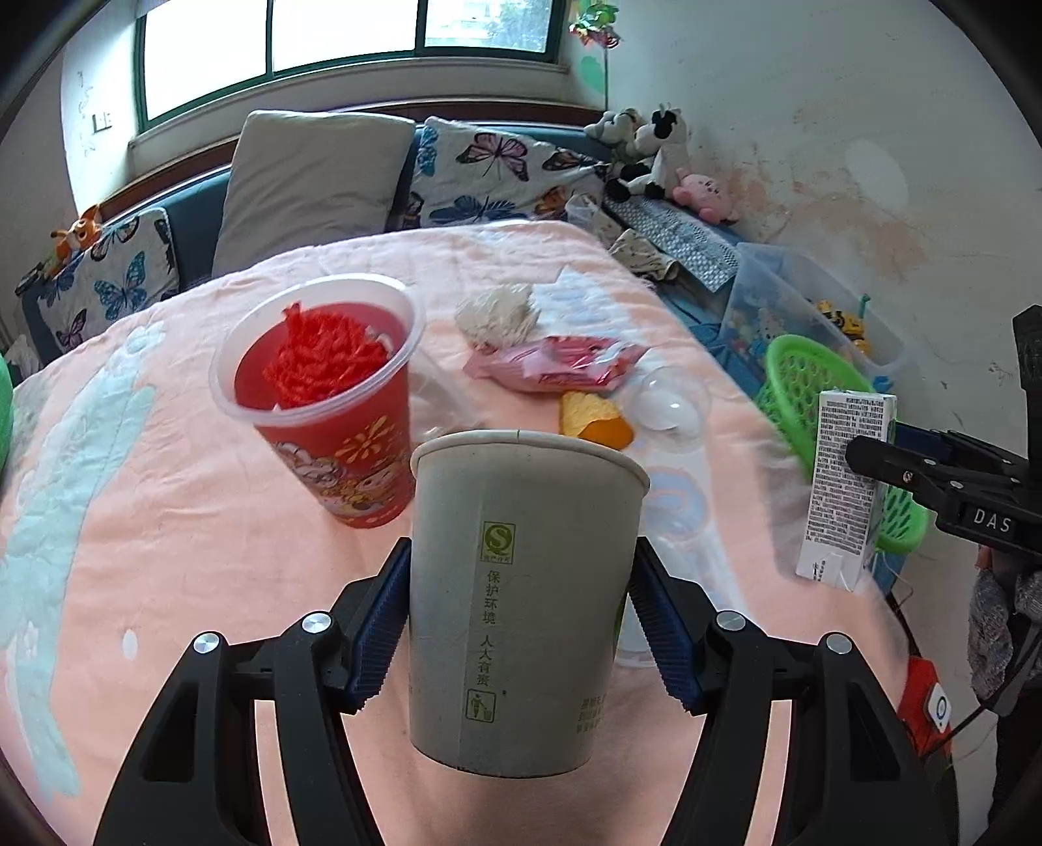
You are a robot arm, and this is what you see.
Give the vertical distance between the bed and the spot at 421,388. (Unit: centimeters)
4.4 cm
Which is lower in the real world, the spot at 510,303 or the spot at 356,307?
the spot at 510,303
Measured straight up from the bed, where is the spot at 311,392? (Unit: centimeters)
9.4 cm
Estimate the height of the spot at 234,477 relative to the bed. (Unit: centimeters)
0.0 cm
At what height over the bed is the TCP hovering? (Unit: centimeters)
7.7 cm
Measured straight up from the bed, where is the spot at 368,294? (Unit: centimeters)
10.5 cm
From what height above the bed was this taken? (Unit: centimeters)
20.1 cm
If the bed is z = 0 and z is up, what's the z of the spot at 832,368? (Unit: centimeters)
0.0 cm
